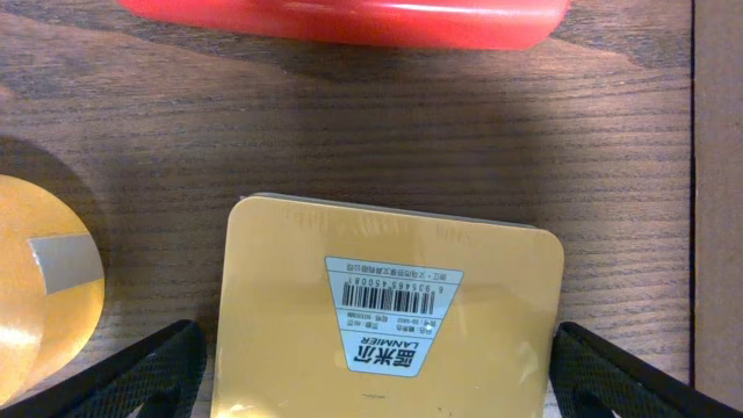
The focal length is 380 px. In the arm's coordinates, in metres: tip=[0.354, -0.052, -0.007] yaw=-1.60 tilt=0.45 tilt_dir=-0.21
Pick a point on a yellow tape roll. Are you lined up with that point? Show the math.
Yellow tape roll: pixel (50, 305)
Going straight down, the gripper lands at: (370, 342)
Error right in the image ≈ -0.069 m
Error up in the image ≈ 0.013 m
Image right, in the arm's axes = (cos(yaw), sin(yaw)) = (cos(-1.60), sin(-1.60)) = (-0.029, -1.000)
Image up, in the arm's axes = (-sin(yaw), cos(yaw)) = (1.000, -0.029)
Move = error right × image right + error up × image up = -0.069 × (-0.029, -1.000) + 0.013 × (1.000, -0.029) = (0.015, 0.069) m
Target = tip + move = (0.354, -0.052) + (0.015, 0.069) = (0.369, 0.017) m
Distance to move = √(0.015² + 0.069²) = 0.071 m
Lined up (within 0.02 m)? 0.071 ≥ 0.02, so no
